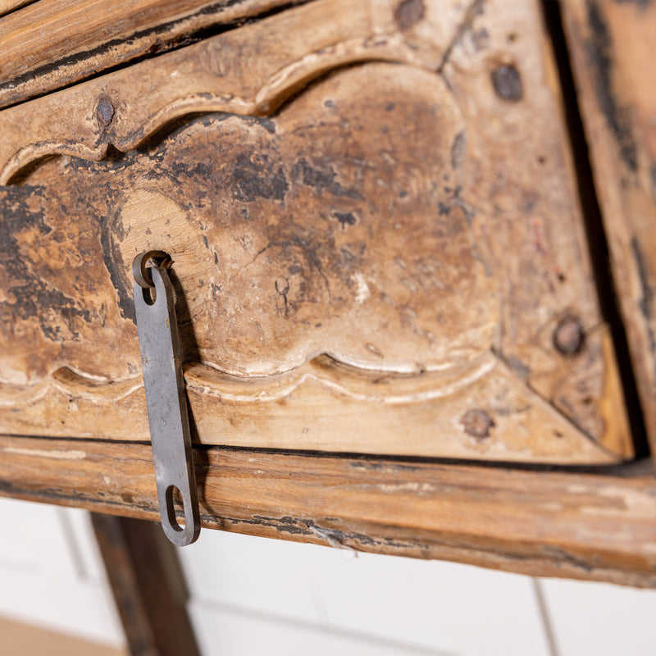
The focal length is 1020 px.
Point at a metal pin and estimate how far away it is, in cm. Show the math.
Position in the image: (166, 394)
Opposite edges: (149, 251), (184, 544)
Span in pixels = √((184 - 149)² + (544 - 251)²) = 295 px
Real span ≈ 10.3 cm
Depth = focal length × real span / span in pixels = 1020 × 10.3 / 295 = 35.6 cm
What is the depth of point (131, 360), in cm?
37.5
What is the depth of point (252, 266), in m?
0.34
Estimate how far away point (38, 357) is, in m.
0.40
